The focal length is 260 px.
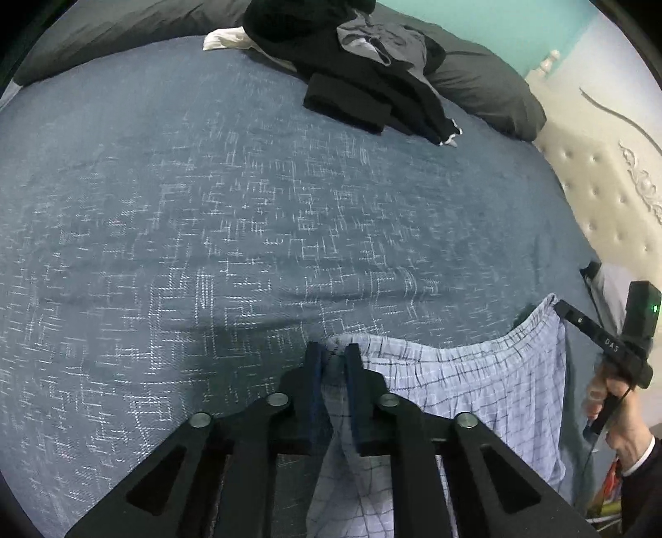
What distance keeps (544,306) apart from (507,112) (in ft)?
2.45

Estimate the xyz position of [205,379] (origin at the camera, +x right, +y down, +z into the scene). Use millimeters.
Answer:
(-66, 51, 115)

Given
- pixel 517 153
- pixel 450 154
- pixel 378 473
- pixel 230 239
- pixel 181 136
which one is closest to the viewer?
pixel 378 473

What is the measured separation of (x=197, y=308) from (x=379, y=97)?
1.169ft

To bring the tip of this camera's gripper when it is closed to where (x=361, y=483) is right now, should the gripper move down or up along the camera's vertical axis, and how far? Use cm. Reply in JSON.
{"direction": "down", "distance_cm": 7.6}

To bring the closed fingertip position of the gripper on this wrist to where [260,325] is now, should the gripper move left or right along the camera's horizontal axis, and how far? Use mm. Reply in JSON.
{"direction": "left", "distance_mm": 41}

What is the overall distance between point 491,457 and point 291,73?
47.8 centimetres

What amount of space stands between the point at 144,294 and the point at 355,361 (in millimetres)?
123

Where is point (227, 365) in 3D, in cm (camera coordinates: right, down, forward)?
(-5.6, 4.5, 12.3)

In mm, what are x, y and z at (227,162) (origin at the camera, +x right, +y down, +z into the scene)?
(-87, -99, 182)

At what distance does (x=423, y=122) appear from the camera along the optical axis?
345 millimetres

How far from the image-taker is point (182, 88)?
0.21 meters

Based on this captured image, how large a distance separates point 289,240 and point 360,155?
0.15 m

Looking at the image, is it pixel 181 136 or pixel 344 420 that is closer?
pixel 344 420

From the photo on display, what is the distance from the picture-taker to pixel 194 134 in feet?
0.60

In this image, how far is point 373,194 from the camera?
0.23 metres

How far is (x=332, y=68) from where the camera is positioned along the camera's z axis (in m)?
0.27

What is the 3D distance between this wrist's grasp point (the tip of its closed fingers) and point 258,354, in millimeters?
41

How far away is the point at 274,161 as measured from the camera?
0.20 meters

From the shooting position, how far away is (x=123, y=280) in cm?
11.6

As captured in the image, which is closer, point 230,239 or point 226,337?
point 226,337

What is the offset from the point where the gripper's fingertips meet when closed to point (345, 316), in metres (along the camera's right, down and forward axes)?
(0.008, -0.013, 0.032)

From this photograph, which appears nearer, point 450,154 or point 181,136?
point 181,136

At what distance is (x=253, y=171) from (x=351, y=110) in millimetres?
179

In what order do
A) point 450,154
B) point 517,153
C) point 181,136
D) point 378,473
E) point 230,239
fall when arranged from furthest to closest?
point 517,153, point 450,154, point 181,136, point 230,239, point 378,473

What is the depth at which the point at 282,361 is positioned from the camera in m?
0.14

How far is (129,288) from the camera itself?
116mm
